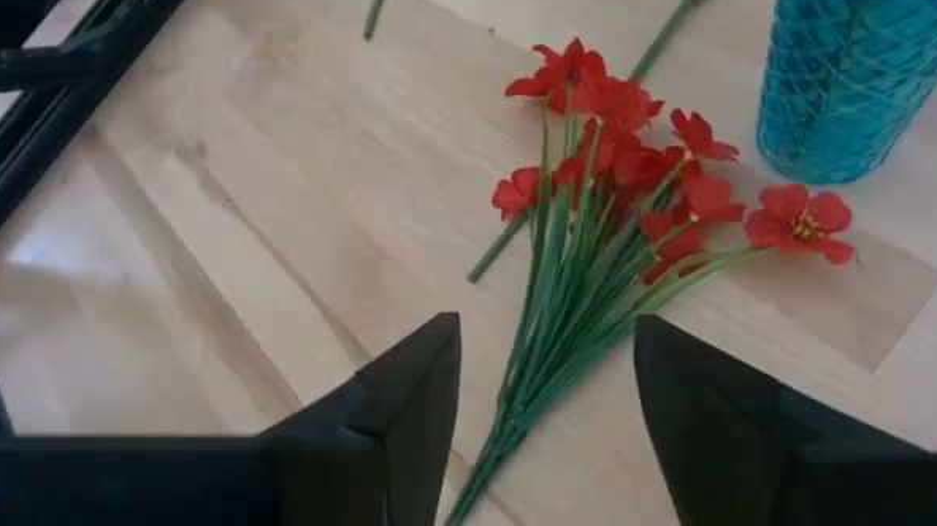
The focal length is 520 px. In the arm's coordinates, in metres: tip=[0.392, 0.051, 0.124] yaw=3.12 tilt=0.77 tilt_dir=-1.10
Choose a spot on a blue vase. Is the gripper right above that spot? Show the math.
Blue vase: at (879, 13)
Going straight down, the gripper lands at: (654, 368)
Error right in the picture ≈ 0.078 m
Error up in the picture ≈ 0.080 m
Picture right, in the arm's axes = (cos(yaw), sin(yaw)) = (cos(3.12), sin(3.12)) = (-1.000, 0.022)
Picture up, in the arm's axes = (-sin(yaw), cos(yaw)) = (-0.022, -1.000)
Move = error right × picture right + error up × picture up = 0.078 × (-1.000, 0.022) + 0.080 × (-0.022, -1.000) = (-0.080, -0.078) m
New position = tip + move = (0.392, 0.051) + (-0.080, -0.078) = (0.312, -0.027) m
Distance to move = √((-0.080)² + (-0.078)²) = 0.112 m
Lined up (within 0.02 m)? 0.112 ≥ 0.02, so no
